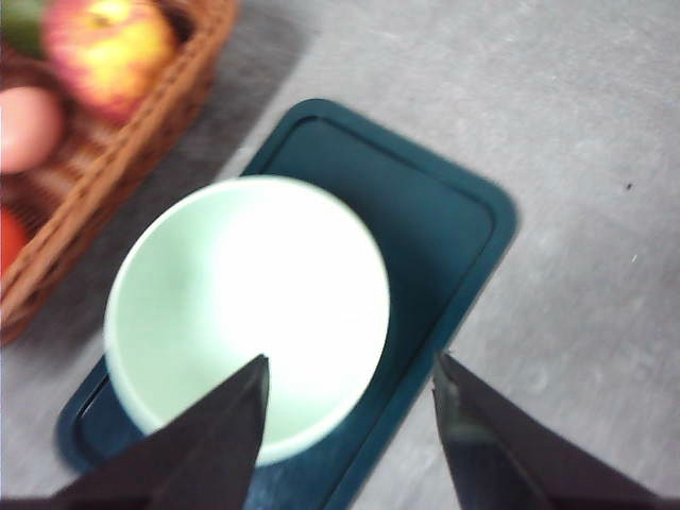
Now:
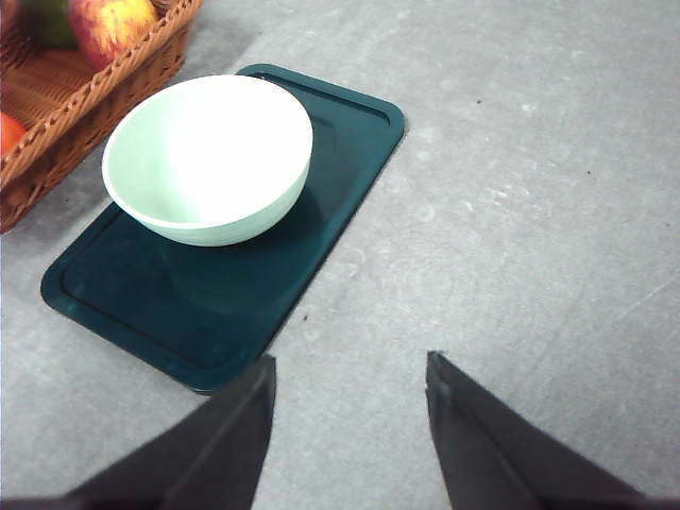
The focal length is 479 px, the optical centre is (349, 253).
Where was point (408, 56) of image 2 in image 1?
[530, 91]
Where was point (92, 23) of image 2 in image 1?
[82, 72]
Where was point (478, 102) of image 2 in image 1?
[628, 188]
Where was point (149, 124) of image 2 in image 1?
[167, 252]
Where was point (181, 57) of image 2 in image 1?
[212, 83]
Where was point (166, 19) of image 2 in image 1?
[186, 58]
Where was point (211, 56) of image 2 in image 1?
[252, 73]
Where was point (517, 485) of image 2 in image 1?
on the gripper
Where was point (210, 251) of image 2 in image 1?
hidden
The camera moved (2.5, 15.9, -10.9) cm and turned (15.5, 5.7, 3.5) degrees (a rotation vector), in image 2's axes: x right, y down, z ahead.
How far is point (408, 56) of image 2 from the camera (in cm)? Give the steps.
In image 1: (530, 91)
Lens distortion: small
With the camera's turn undone = (530, 91) rotated by (-15.5, -5.7, -3.5) degrees = (464, 221)
Shift in y = 221 - 56 = 165 px
Pixels from centre = 221 - 253 = -32 px
Depth = (focal length × move down - pixels from centre × move ahead) / shift = (479 × 15.9 - (-32) × (-10.9)) / 165 = (7616.1 - 348.8) / 165 = 7267.3 / 165 = 44.0 cm
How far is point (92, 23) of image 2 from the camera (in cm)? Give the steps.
In image 1: (82, 72)
Lens distortion: small
With the camera's turn undone = (82, 72) rotated by (-15.5, -5.7, -3.5) degrees = (27, 221)
Shift in y = 221 - 23 = 198 px
Pixels from centre = 221 - 253 = -32 px
Depth = (focal length × move down - pixels from centre × move ahead) / shift = (479 × 15.9 - (-32) × (-10.9)) / 198 = (7616.1 - 348.8) / 198 = 7267.3 / 198 = 36.7 cm
